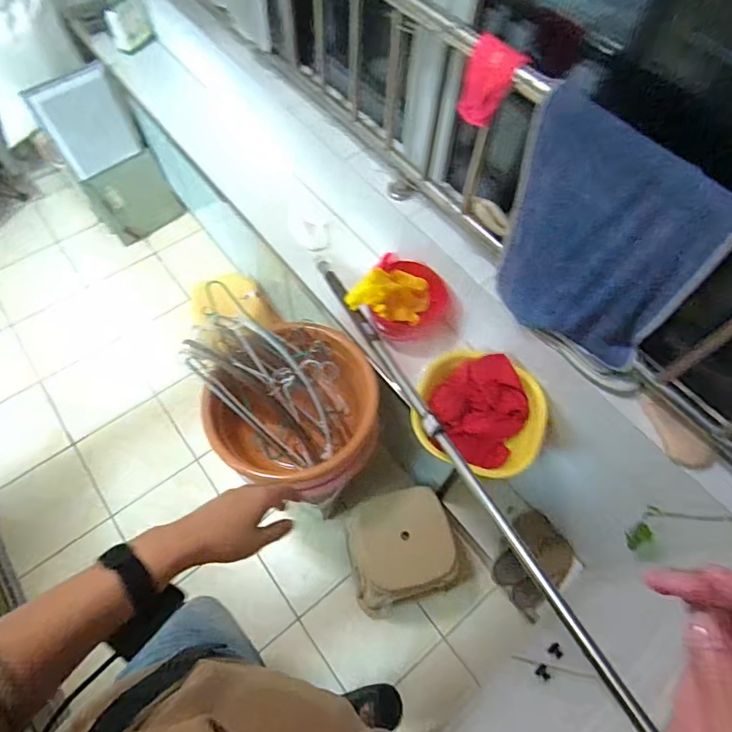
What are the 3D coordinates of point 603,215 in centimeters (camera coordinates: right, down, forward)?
(35.9, -22.7, 71.7)

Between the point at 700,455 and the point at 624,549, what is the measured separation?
0.334 m

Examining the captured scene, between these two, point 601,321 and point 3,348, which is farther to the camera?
point 3,348

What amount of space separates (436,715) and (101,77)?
2.218 m

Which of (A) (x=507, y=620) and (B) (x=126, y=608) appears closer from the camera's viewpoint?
(B) (x=126, y=608)

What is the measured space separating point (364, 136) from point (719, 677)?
3.847 ft

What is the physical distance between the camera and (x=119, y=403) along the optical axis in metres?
1.642

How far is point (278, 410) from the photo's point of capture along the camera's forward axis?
3.551ft

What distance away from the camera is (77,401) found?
162.3cm

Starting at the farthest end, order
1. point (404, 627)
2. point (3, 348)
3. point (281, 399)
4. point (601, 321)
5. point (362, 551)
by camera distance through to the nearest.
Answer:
point (3, 348), point (404, 627), point (362, 551), point (281, 399), point (601, 321)

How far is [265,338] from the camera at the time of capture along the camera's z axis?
1.038m

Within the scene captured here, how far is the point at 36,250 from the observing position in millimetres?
1858

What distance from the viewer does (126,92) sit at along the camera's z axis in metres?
1.678

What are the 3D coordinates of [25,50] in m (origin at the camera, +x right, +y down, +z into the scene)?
(-1.123, -1.040, 1.563)

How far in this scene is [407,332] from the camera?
1.275 m

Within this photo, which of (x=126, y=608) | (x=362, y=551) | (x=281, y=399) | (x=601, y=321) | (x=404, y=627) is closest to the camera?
(x=126, y=608)

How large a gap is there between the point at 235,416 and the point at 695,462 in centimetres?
92.1

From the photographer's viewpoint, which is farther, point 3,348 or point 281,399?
point 3,348

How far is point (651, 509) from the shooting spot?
35.63 inches

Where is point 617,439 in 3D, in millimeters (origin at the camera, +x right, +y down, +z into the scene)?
(532, 156, 1001)

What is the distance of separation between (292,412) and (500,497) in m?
0.725

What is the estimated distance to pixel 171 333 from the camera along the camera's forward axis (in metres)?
1.762

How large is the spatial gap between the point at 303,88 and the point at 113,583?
1.245 m
